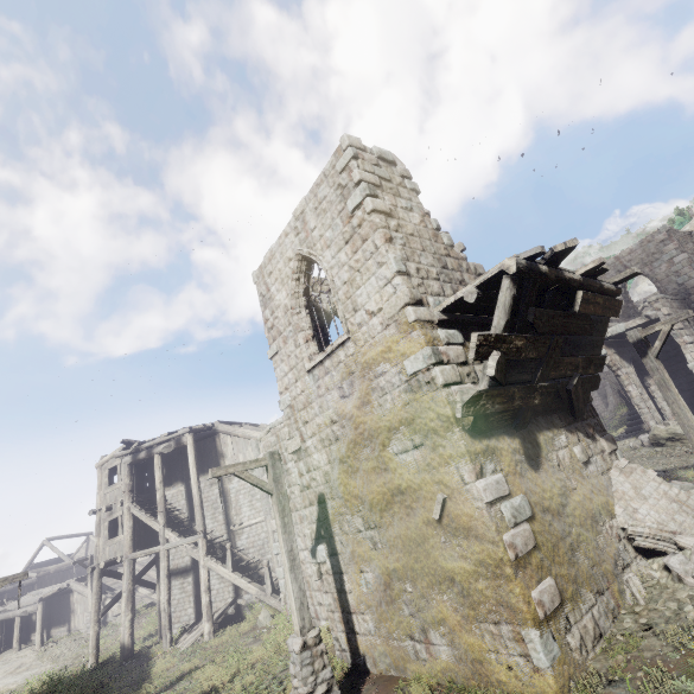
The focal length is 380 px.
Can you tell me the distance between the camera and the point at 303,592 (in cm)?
788

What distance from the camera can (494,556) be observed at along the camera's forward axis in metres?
6.06

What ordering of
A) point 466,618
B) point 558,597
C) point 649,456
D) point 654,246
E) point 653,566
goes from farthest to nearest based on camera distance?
point 654,246, point 649,456, point 653,566, point 466,618, point 558,597

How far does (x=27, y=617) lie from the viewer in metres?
30.8

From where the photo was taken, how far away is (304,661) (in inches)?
287

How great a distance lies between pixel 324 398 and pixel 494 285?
5.02 m

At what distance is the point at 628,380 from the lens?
817 inches

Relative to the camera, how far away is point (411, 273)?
806cm

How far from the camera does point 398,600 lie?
780 centimetres

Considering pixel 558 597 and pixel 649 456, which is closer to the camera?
pixel 558 597

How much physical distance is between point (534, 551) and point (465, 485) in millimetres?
1517

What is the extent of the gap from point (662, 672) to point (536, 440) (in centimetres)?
367

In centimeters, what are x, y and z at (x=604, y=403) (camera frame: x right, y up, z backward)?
(3701, -811, -5360)

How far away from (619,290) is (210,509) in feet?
72.7

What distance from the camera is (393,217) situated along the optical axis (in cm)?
871

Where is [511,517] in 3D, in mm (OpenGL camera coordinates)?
(2753, -2835, -6311)

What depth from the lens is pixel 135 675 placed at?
16.1m

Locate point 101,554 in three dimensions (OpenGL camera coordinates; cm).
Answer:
(-1332, -1125, -2135)

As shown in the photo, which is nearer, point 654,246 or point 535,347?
point 535,347

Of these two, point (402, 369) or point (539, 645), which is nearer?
point (539, 645)

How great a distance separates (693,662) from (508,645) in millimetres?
2354

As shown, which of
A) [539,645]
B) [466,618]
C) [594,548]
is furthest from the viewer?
[594,548]

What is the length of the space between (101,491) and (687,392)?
116ft
